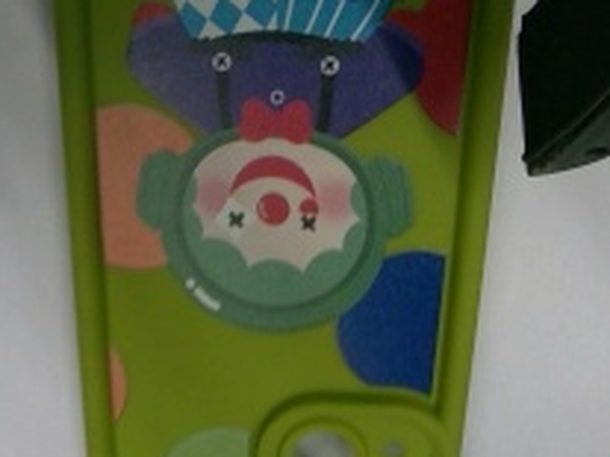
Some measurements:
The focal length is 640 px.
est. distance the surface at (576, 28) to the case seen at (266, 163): 57mm
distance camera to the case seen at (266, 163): 114mm
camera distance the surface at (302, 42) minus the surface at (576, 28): 33mm
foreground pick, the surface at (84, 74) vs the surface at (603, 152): the surface at (603, 152)
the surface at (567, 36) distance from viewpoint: 76mm
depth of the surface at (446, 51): 108mm
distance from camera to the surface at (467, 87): 110mm
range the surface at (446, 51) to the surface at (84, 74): 63mm
